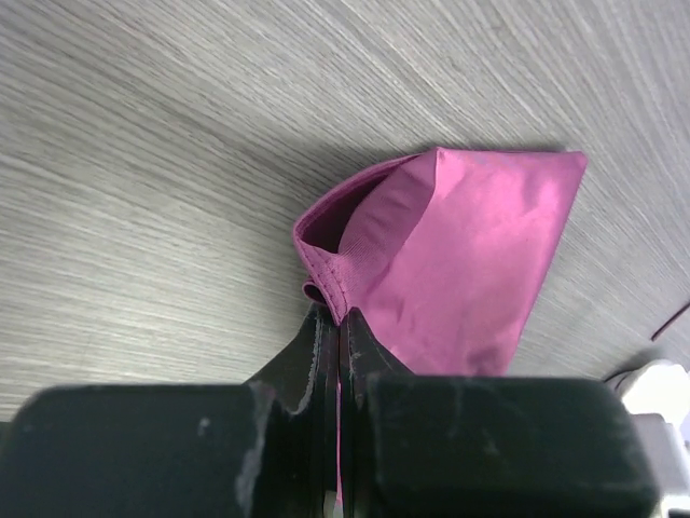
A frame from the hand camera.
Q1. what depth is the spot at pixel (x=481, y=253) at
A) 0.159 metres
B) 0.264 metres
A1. B) 0.264 metres

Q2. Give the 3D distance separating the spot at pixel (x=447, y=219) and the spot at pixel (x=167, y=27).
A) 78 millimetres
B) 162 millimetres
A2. B) 162 millimetres

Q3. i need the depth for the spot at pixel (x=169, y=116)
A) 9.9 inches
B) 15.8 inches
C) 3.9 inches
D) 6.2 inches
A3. D) 6.2 inches

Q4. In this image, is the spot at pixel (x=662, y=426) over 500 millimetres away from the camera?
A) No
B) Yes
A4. A) No

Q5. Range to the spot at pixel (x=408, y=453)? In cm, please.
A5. 3.0 centimetres

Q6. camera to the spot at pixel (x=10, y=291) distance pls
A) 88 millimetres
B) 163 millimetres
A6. B) 163 millimetres

